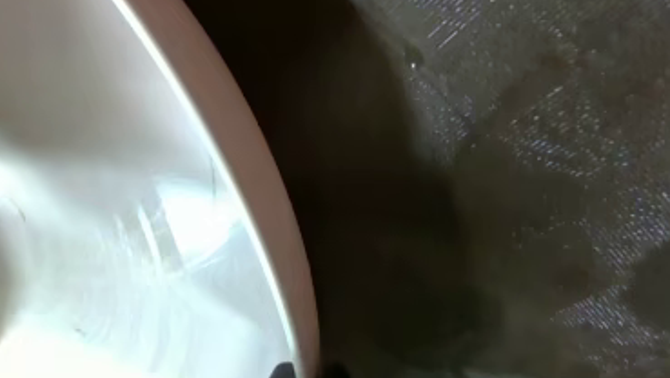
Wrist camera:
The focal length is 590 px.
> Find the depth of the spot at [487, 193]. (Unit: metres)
0.080
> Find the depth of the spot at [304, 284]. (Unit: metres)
0.089
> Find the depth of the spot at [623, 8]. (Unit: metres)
0.064
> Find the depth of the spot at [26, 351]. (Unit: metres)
0.149
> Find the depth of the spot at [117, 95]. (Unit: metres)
0.098
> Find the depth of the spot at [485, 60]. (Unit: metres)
0.072
